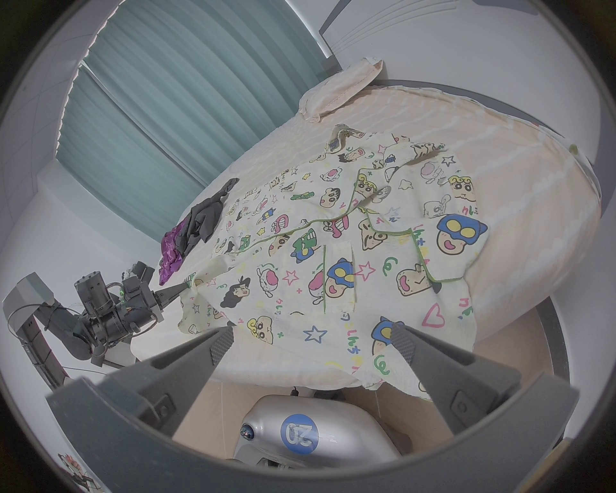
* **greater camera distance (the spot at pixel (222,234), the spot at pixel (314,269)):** the spot at pixel (222,234)
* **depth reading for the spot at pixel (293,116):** 127.7 cm
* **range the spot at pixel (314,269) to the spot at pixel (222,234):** 38.5 cm
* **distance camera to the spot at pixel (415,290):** 13.5 cm
